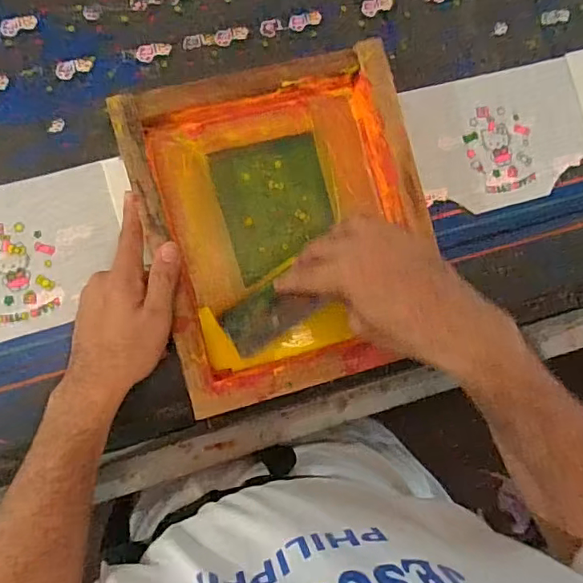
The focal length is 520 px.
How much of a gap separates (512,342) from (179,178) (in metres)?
0.321

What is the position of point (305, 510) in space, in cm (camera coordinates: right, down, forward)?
(0.9, 14.5, 35.4)

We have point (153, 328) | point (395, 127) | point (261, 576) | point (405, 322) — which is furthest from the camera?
point (395, 127)

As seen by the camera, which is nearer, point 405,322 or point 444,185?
point 405,322

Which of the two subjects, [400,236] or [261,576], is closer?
[261,576]

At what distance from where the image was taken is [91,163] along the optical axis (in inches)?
18.82

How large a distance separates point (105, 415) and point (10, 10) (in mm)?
389

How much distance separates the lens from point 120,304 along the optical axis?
0.408m

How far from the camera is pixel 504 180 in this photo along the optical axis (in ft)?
1.791

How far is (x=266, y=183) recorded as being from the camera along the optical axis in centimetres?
50.5

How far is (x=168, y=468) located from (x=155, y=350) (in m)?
0.144

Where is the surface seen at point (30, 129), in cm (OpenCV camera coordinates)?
(-24.4, -15.2, 47.7)

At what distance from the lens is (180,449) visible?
49.7 centimetres

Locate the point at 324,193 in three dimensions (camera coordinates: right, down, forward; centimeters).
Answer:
(3.2, -9.7, 51.4)

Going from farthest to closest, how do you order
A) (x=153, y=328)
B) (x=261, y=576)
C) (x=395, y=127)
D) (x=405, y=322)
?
(x=395, y=127) → (x=153, y=328) → (x=405, y=322) → (x=261, y=576)

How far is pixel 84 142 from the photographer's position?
484 millimetres

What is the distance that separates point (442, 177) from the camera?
0.535 metres

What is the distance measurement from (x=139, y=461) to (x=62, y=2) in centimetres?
44.3

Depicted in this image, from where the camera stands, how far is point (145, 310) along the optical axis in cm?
40.9

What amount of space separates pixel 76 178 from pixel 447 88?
0.377m

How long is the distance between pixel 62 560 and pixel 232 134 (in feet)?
1.238

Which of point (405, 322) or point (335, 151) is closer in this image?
point (405, 322)

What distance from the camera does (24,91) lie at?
47.8cm
